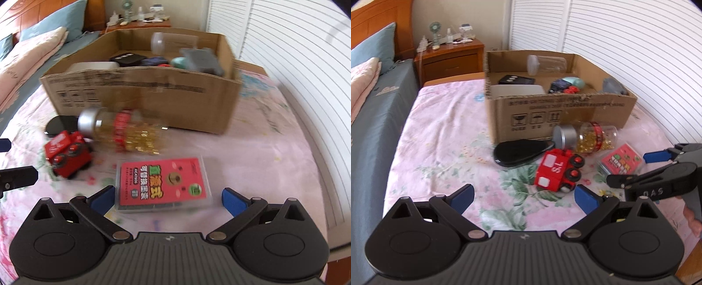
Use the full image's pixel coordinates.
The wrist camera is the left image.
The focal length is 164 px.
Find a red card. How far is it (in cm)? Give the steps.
Position in the image: (162, 182)
Edges: (160, 158), (164, 208)
Size in pixels = √((164 − 160)² + (208 − 158)²) = 50 px
Physical size ≈ 4.7 cm
Distance from the camera = focal length × physical size ÷ size in pixels = 164 × 4.7 ÷ 50 = 15.4 cm
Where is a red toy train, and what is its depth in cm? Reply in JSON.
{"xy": [67, 153], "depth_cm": 14.3}
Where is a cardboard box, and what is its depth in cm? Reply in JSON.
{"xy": [153, 96], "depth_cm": 16.0}
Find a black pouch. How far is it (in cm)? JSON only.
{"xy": [62, 124], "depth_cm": 18.9}
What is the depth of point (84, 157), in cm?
15.2
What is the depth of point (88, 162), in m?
0.17
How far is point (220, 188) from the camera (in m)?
0.15
